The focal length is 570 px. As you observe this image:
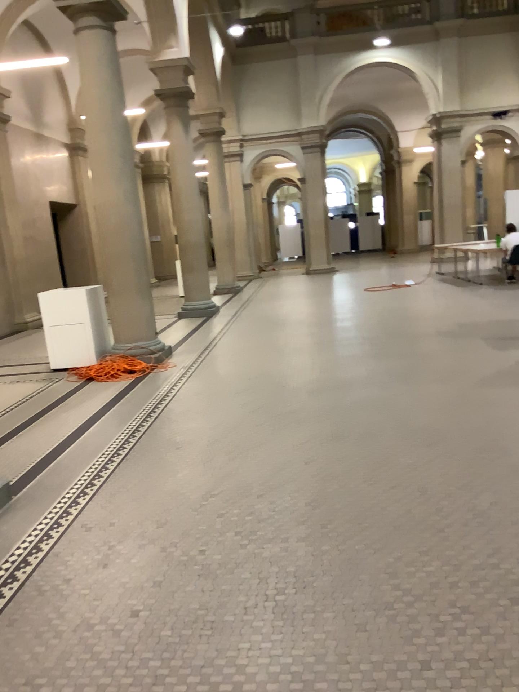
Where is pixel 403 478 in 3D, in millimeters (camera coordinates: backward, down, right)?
(-3311, 808, 834)

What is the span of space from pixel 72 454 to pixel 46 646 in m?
2.05

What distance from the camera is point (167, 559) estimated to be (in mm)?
2689

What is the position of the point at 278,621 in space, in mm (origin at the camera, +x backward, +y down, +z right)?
(-2201, 1087, 77)

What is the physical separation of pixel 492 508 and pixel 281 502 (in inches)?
42.6

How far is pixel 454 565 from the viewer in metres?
2.44

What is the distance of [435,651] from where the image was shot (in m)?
1.98

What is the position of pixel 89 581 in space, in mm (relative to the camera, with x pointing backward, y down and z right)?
(-2572, 1088, -758)

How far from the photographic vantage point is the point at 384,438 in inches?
155

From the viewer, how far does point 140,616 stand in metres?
2.31

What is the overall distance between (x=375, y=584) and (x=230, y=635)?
0.64 m

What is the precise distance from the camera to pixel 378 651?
2.00 metres

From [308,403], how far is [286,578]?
2.45 meters

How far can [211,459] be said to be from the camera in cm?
383

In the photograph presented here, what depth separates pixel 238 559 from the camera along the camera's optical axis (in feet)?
8.66

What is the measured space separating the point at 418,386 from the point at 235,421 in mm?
1664

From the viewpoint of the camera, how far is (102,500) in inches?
132
